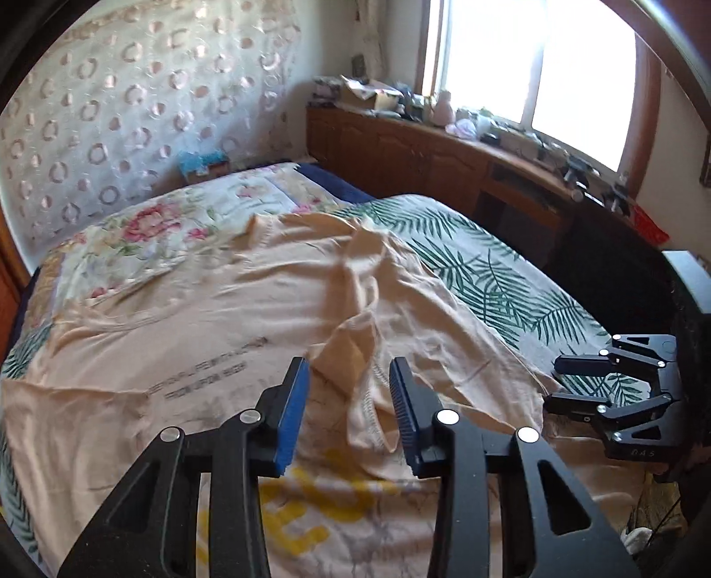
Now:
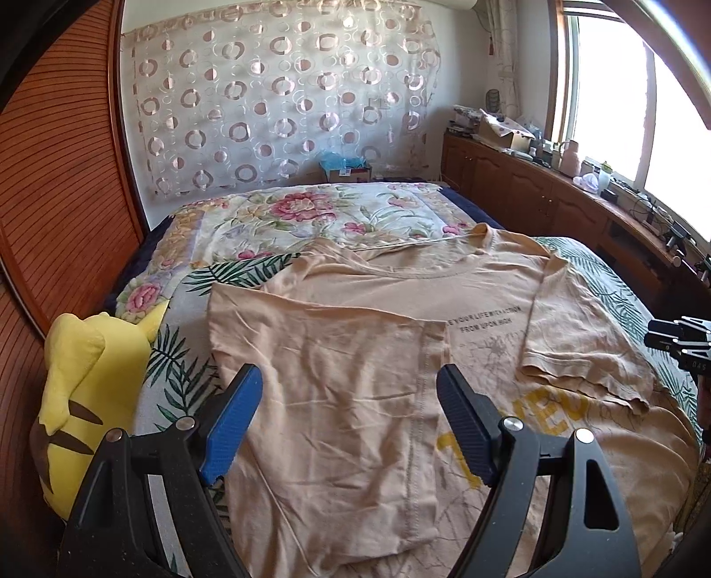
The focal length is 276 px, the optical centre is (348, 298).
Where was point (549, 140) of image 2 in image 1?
[419, 95]
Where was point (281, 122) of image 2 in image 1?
[135, 134]
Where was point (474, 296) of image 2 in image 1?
[199, 336]
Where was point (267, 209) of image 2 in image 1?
[119, 234]
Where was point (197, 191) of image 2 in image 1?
[68, 226]
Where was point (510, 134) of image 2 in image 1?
[374, 95]
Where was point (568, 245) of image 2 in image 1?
[405, 205]
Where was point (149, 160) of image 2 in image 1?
[22, 206]
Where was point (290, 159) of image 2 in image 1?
[150, 169]
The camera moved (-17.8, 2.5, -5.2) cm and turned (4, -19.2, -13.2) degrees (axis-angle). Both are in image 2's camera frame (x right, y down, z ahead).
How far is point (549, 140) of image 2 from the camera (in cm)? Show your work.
Match in image 1: (419, 95)
Lens distortion: too large to triangulate
Estimated depth ≈ 127.6 cm
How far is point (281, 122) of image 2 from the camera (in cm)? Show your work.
Match in image 1: (135, 134)
Lens distortion: too large to triangulate
Estimated depth ≈ 155.6 cm
